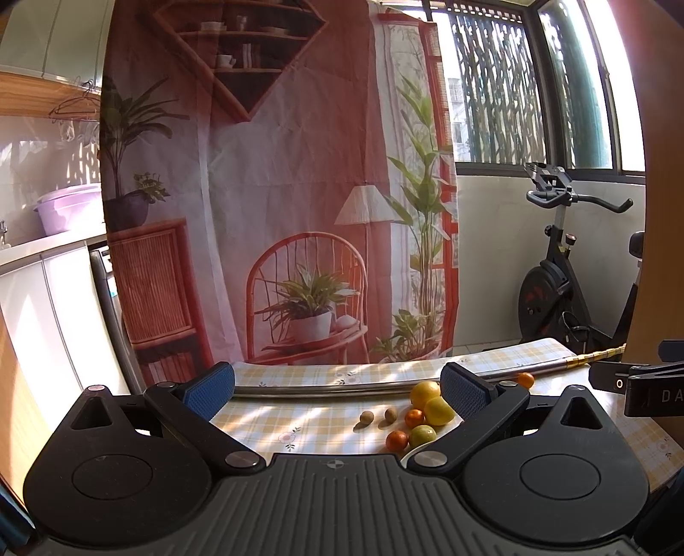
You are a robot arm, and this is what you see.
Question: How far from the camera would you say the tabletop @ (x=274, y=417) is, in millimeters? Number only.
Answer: 600

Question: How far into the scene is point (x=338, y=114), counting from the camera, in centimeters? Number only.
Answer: 86.8

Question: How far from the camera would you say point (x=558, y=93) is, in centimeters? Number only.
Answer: 133.0

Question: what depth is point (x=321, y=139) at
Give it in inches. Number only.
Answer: 33.7

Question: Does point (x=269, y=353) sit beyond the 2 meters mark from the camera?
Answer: no

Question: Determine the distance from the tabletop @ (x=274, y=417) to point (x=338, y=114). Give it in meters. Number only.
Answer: 0.839

